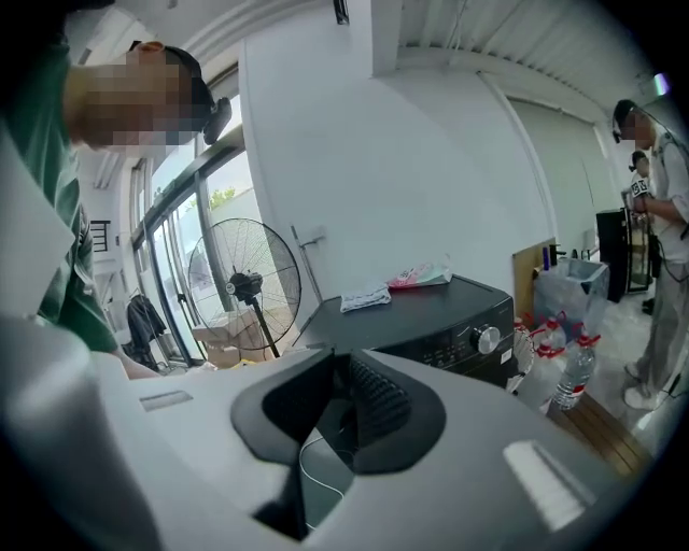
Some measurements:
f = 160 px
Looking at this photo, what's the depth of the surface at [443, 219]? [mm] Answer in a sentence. From the lens, the surface at [443, 219] is about 930 millimetres away.
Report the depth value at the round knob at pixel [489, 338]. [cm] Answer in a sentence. The z-distance from the camera to the round knob at pixel [489, 338] is 25.1 centimetres.
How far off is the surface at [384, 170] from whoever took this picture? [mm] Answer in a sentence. Relative to the camera, the surface at [384, 170] sits at a depth of 938 millimetres.
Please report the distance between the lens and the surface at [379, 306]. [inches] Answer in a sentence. The depth of the surface at [379, 306] is 20.3 inches.
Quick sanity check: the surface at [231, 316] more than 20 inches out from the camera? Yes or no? Yes.
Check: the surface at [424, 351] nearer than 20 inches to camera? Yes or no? Yes.
